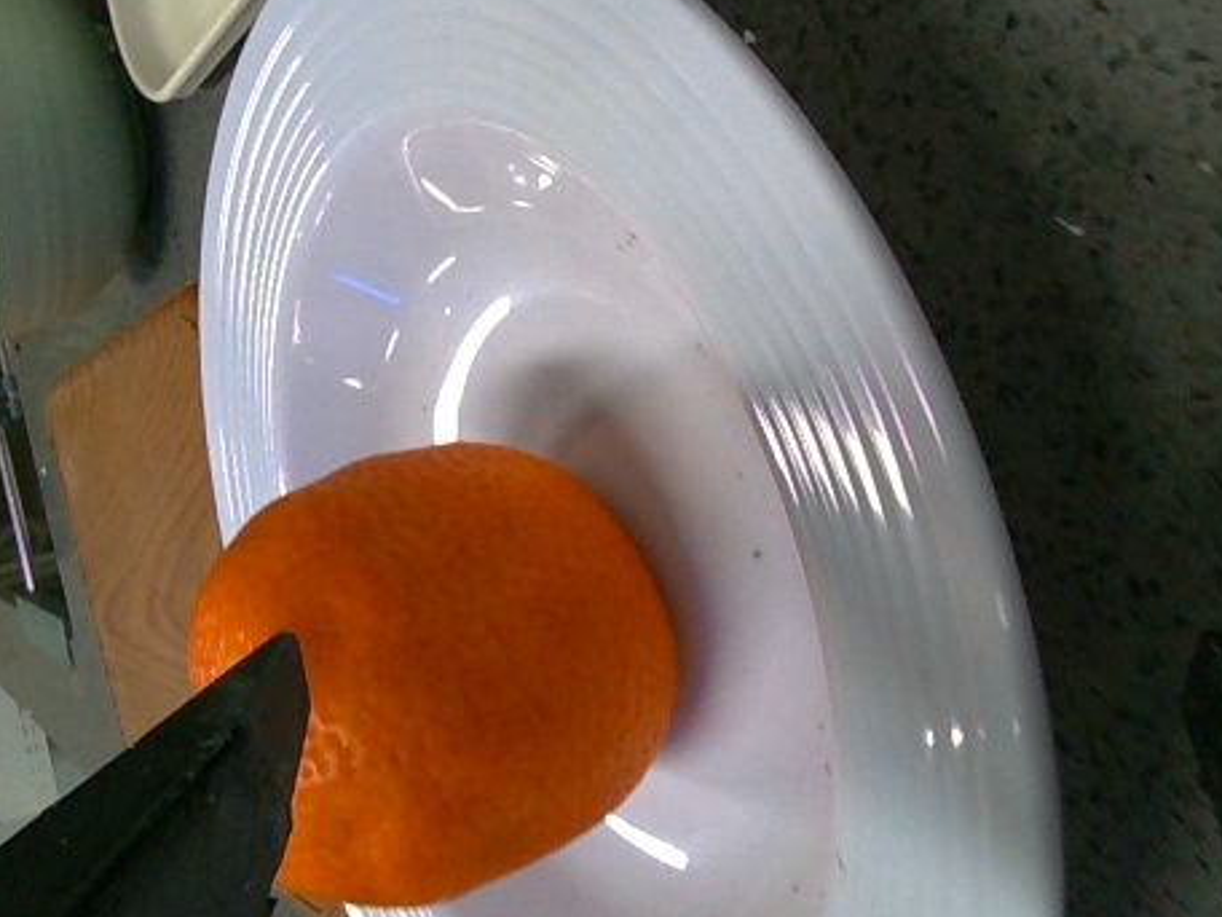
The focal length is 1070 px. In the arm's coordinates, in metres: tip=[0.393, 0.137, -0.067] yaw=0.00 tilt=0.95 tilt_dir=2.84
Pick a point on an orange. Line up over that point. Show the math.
Orange: at (470, 607)
Going straight down, the gripper lands at: (870, 603)
Gap right in the picture: about -0.057 m
Gap up in the picture: about -0.018 m
Picture right, in the arm's axes = (cos(yaw), sin(yaw)) = (cos(0.00), sin(0.00)) = (1.000, 0.000)
Picture up, in the arm's axes = (-sin(yaw), cos(yaw)) = (0.000, 1.000)
Move = gap right * picture right + gap up * picture up = -0.057 * (1.000, 0.000) + (-0.018) * (0.000, 1.000) = (-0.057, -0.018) m
Target = tip + move = (0.393, 0.137) + (-0.057, -0.018) = (0.336, 0.119) m
Length of the move = sqrt((-0.057)^2 + (-0.018)^2) = 0.060 m
Already lined up (within 0.02 m)? 0.060 >= 0.02, so no
